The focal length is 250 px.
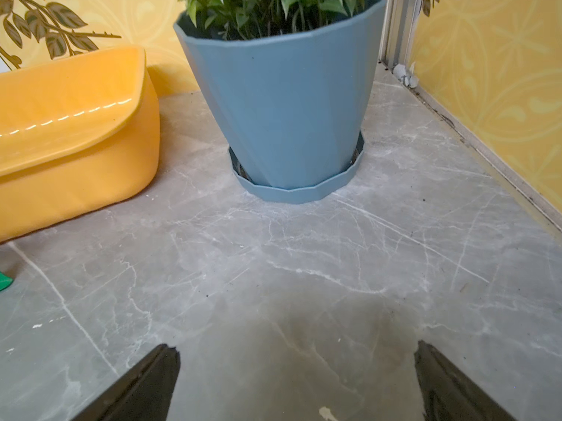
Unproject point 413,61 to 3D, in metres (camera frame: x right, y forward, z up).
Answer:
(0.220, 0.416, 0.231)

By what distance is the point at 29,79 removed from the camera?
1.109ft

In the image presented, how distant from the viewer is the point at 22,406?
0.514 ft

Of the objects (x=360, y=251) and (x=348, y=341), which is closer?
(x=348, y=341)

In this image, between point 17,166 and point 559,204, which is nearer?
point 17,166

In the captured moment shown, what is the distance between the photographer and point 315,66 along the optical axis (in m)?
0.14

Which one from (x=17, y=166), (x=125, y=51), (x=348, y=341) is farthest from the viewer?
(x=125, y=51)

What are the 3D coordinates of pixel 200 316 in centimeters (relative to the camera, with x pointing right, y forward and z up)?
(-5.7, 17.9, -7.1)

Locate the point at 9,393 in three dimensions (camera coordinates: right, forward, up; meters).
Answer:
(-0.173, 0.162, -0.109)

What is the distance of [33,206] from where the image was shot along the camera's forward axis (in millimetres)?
218

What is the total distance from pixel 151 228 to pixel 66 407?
0.416ft

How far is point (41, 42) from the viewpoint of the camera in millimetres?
381

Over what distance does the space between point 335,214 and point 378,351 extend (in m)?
0.10

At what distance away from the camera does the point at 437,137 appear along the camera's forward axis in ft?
0.87

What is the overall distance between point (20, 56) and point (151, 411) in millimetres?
541

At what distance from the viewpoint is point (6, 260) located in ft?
0.77

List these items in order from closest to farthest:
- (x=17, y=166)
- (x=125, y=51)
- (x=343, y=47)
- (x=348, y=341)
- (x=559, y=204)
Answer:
(x=343, y=47)
(x=348, y=341)
(x=17, y=166)
(x=559, y=204)
(x=125, y=51)

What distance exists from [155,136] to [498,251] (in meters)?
0.32

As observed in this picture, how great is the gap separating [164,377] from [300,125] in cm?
14.3

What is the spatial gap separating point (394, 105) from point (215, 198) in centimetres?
24.4

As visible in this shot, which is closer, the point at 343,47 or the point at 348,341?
the point at 343,47

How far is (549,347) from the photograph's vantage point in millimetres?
142

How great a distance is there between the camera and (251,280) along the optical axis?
0.632 feet
